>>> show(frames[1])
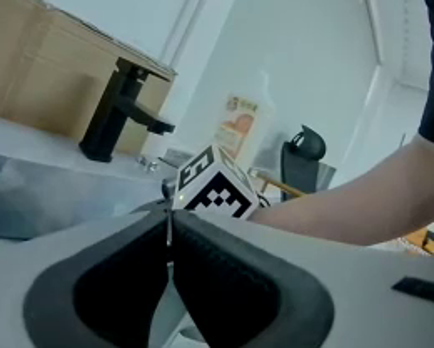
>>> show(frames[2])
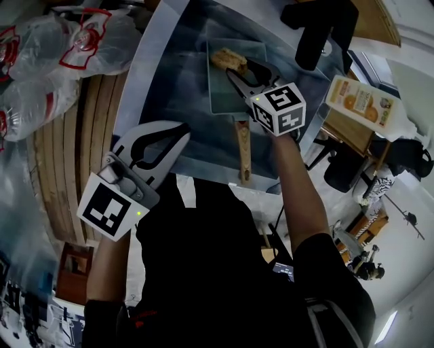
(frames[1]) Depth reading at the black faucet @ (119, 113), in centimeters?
~36.5 cm
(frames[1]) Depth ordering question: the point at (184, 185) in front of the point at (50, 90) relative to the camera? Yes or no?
yes
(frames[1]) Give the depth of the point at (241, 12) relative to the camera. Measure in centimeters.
~97.7 cm
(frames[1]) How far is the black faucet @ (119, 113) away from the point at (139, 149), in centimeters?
~19.5 cm
